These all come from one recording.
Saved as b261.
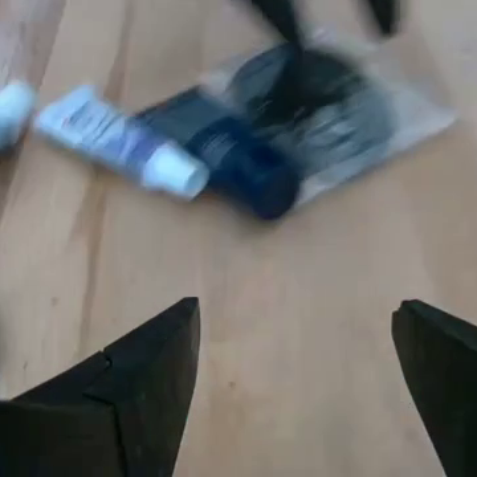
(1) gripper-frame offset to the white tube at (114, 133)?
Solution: Left by 7.5 cm; up by 3.3 cm; forward by 10.8 cm
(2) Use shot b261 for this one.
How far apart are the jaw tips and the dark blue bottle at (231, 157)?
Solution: 9.4 cm
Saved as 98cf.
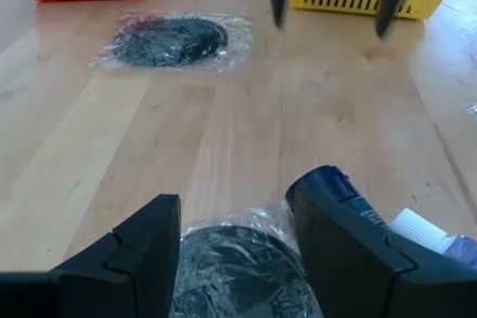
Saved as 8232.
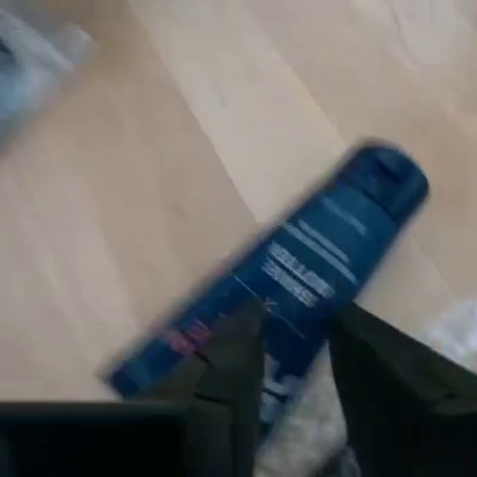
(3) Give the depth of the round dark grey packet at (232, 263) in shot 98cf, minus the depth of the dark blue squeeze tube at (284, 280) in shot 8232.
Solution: 3.7 cm
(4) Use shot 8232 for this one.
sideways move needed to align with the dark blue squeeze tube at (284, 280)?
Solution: Left by 0.3 cm
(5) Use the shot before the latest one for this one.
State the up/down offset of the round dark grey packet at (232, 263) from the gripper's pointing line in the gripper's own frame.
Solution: Down by 4.4 cm
